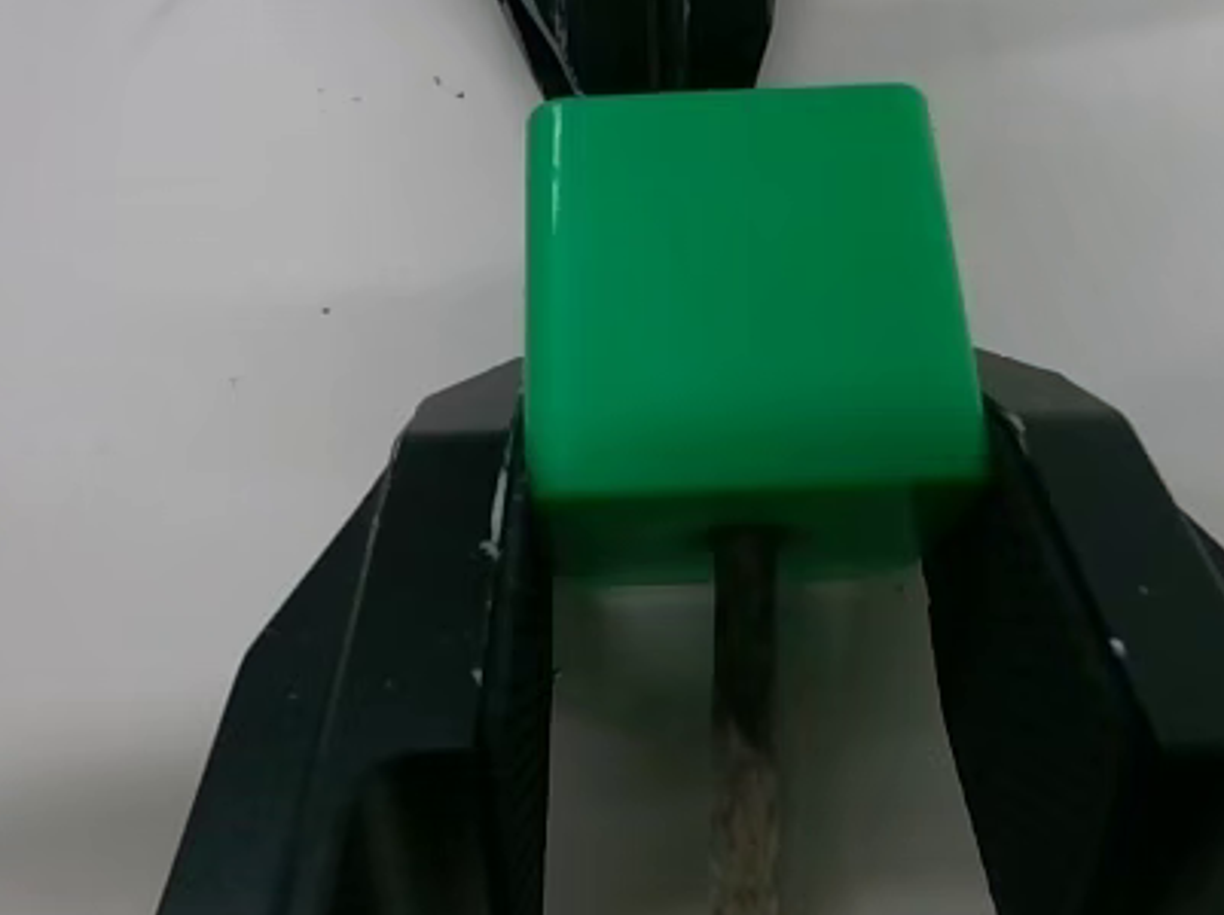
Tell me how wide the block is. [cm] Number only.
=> 2.7
